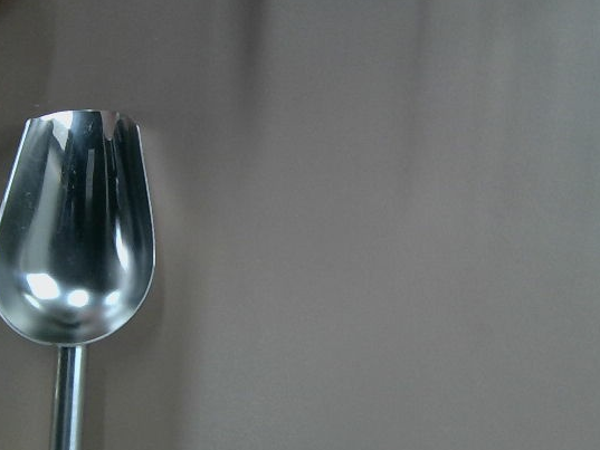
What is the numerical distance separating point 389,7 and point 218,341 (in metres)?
0.254

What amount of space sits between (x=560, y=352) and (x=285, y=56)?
28.1 cm

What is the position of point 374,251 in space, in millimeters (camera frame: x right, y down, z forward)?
(51, 18, 356)

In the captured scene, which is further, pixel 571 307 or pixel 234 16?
pixel 571 307

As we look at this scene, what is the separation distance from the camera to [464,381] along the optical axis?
1.195 ft

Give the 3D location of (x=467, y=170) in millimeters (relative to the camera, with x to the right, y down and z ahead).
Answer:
(115, -38, 356)

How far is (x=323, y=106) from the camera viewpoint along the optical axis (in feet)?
1.144

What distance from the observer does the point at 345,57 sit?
34.8 cm

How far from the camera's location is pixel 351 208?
35.3 centimetres

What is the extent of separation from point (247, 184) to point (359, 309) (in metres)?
0.115

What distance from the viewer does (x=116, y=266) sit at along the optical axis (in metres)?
0.320

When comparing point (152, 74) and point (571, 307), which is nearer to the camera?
point (152, 74)

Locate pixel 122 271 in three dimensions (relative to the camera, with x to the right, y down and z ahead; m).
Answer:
(-0.111, 0.029, 0.320)

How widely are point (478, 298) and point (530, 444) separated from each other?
11.2cm

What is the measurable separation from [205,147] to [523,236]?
0.745 feet

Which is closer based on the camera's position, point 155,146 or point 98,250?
point 98,250

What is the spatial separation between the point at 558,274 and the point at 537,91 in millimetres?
128

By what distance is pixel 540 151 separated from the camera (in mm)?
359

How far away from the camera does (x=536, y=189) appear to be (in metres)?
0.360

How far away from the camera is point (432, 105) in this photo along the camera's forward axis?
13.88 inches

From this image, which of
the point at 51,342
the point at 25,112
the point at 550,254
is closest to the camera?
the point at 51,342

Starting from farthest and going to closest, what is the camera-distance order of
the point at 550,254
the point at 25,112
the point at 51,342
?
the point at 550,254 > the point at 25,112 > the point at 51,342

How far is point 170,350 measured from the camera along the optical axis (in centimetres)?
35.1
